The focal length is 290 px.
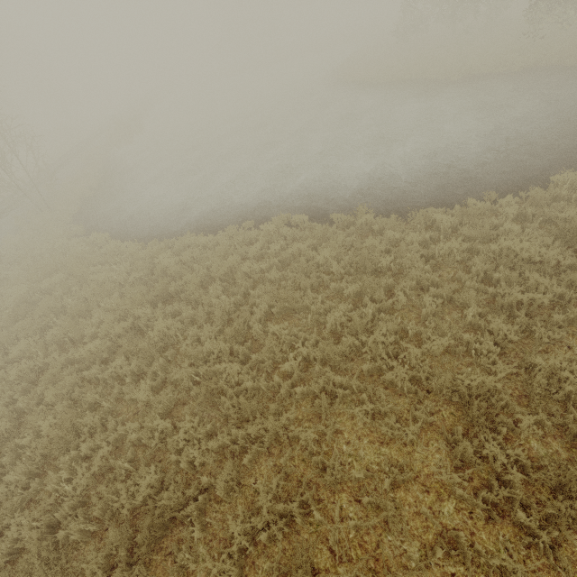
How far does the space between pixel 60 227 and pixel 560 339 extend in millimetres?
20078

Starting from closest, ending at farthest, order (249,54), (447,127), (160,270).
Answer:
1. (160,270)
2. (447,127)
3. (249,54)

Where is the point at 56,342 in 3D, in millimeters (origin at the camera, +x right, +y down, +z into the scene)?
(-6683, 1544, 8305)

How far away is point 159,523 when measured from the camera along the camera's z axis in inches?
167

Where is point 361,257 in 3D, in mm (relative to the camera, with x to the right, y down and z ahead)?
(1787, -766, 7105)

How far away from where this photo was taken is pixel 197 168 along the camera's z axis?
701 inches

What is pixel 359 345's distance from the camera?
566 cm

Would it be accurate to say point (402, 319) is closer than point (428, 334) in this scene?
No

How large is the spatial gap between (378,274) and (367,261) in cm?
50

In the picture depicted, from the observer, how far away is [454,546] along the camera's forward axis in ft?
11.7

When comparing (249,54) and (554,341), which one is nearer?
(554,341)

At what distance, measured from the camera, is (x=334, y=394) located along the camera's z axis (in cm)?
524

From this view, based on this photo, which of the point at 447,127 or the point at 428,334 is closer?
the point at 428,334

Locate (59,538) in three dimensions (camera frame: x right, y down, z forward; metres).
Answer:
(-3.56, 3.90, 4.49)

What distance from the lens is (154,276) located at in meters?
9.18

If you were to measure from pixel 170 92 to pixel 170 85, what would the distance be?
396 centimetres

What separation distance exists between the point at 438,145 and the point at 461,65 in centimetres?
1144

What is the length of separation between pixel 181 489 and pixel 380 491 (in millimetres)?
3077

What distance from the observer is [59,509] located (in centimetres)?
498

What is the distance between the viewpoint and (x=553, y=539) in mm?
3414

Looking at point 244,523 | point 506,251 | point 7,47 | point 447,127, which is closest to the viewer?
point 244,523
